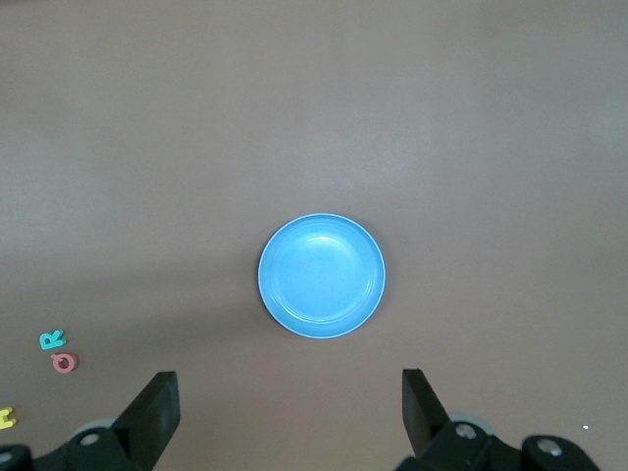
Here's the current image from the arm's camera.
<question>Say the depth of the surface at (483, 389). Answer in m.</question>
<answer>About 0.640 meters from the camera.</answer>
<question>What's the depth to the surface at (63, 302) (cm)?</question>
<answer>I'd estimate 60.3 centimeters.</answer>
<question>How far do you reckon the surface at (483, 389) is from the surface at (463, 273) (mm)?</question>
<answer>About 205 millimeters apart.</answer>
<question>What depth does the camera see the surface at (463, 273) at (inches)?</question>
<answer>It's about 24.4 inches away.</answer>
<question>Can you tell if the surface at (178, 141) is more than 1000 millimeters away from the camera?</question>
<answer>No.</answer>
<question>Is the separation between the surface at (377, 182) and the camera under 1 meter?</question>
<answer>Yes.</answer>
